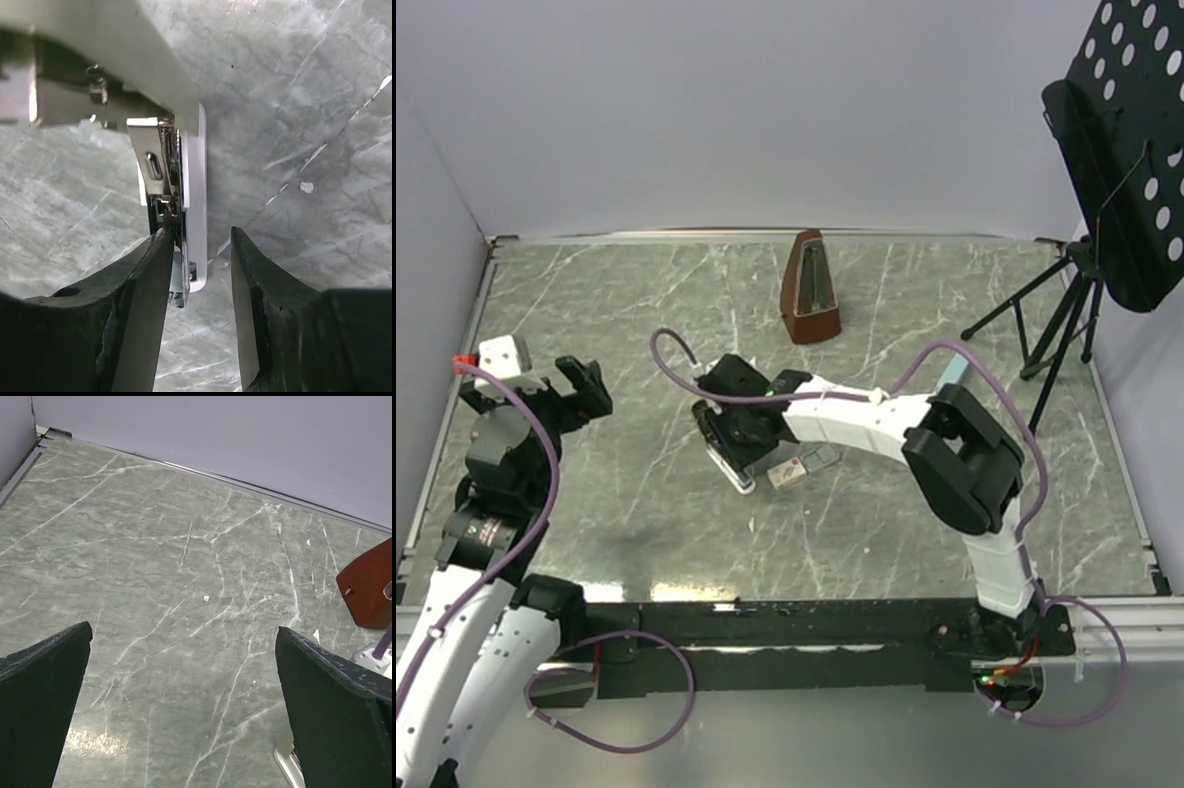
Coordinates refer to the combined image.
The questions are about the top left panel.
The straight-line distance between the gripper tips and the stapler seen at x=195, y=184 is 24 millimetres.
